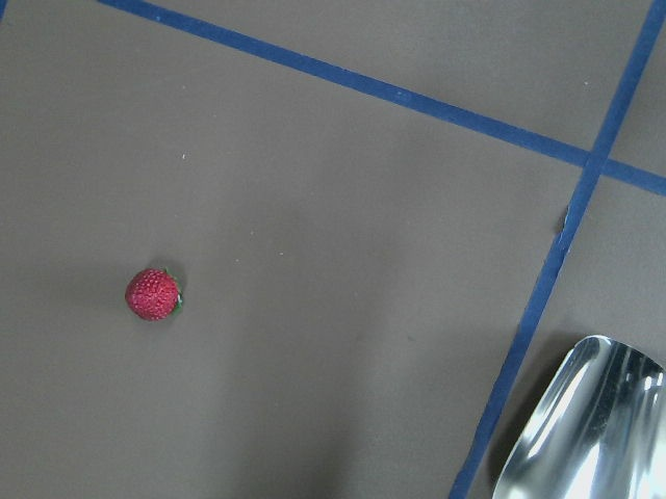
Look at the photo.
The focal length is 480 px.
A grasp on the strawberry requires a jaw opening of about 3 cm.
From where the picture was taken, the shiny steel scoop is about 28 cm away.
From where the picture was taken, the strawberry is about 29 cm away.
